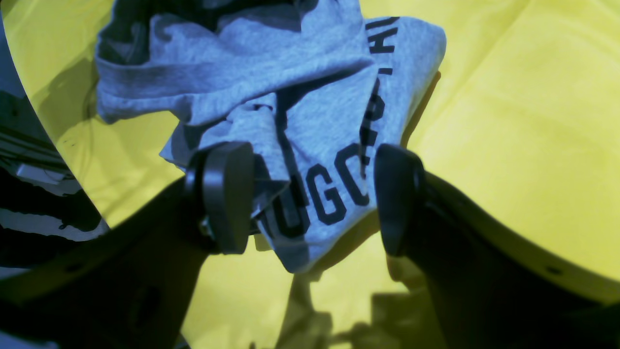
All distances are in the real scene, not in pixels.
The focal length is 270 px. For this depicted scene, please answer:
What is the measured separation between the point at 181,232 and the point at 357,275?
0.157m

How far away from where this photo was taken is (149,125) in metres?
0.279

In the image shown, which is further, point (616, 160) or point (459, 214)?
point (616, 160)

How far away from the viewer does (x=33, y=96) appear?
13.05 inches

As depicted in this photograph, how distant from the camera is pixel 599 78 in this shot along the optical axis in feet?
0.639

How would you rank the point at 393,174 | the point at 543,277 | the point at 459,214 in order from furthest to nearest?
the point at 393,174
the point at 459,214
the point at 543,277

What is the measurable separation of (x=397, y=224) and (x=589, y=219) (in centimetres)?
17.8

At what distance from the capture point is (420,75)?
0.162m

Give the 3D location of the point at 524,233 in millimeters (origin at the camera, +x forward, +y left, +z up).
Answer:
(180, -147, -40)

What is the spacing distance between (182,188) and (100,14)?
1.344 ft

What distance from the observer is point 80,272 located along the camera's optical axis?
5.0 cm

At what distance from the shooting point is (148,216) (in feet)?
0.227

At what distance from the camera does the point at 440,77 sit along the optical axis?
22.2 centimetres

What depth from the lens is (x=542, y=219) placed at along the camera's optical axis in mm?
180

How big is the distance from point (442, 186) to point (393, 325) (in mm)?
151

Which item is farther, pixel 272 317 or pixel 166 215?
pixel 272 317

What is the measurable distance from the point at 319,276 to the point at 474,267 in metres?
0.159

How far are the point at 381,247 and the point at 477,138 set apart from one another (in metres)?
0.111

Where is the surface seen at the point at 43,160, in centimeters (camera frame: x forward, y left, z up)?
(90.8, 91.8, 4.8)

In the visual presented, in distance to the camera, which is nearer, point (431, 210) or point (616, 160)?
point (431, 210)

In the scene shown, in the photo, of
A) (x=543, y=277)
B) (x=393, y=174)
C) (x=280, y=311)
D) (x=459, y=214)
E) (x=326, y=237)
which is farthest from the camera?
(x=280, y=311)

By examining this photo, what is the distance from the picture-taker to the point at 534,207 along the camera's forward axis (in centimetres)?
18.3

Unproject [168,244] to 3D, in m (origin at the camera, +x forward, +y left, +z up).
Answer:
(0.070, 0.037, -0.018)
